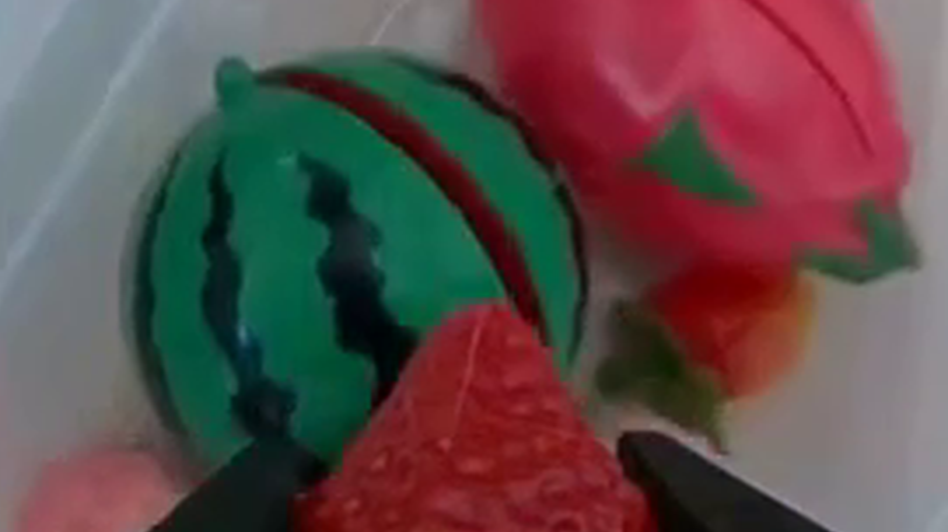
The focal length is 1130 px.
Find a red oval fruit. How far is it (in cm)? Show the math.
Position in the image: (673, 15)
Opposite edges: (492, 47), (894, 100)
Span in the image = sqrt((894 - 492)**2 + (100 - 47)**2) = 405 px
Physical span ~ 5.4 cm
Distance from the camera = focal length * physical span / span in the image = 1130 * 5.4 / 405 = 15.1 cm
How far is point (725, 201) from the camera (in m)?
0.148
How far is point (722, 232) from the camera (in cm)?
15.2
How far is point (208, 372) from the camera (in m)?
0.135
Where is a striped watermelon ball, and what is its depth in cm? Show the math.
Position in the image: (362, 211)
Opposite edges: (133, 278), (578, 229)
Span in the image = sqrt((578 - 133)**2 + (278 - 229)**2) = 448 px
Physical span ~ 5.5 cm
Distance from the camera = focal length * physical span / span in the image = 1130 * 5.5 / 448 = 13.9 cm
